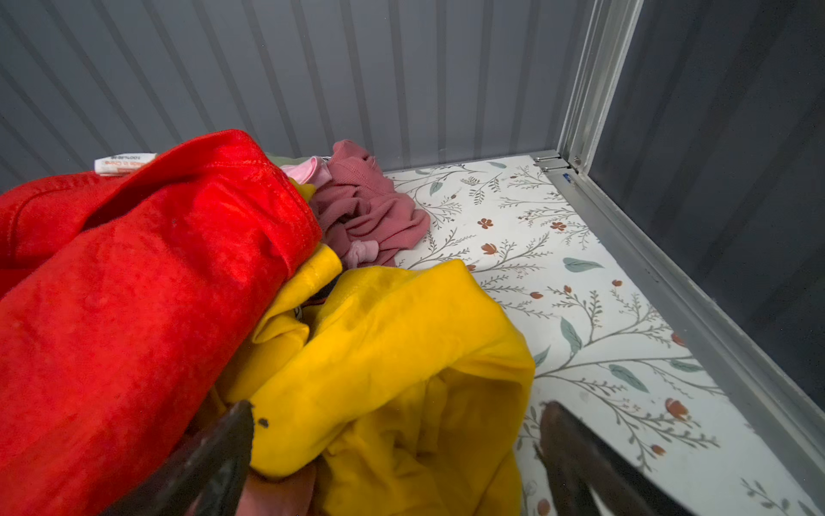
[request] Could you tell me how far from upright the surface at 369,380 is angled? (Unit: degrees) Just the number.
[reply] 56
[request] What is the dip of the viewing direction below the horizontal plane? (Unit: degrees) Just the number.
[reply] 44
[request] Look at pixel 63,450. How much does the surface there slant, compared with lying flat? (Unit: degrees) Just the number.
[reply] 3
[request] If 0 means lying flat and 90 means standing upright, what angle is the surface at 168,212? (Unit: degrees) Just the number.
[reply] 24
